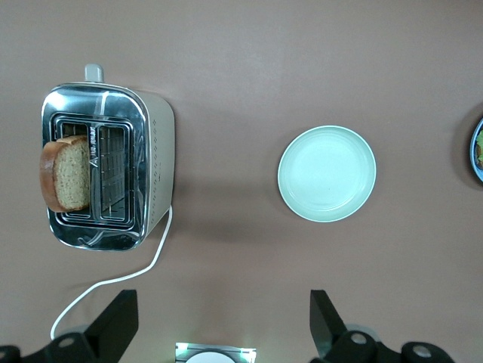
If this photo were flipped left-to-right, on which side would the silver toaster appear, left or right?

Right

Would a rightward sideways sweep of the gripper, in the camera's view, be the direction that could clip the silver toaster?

No

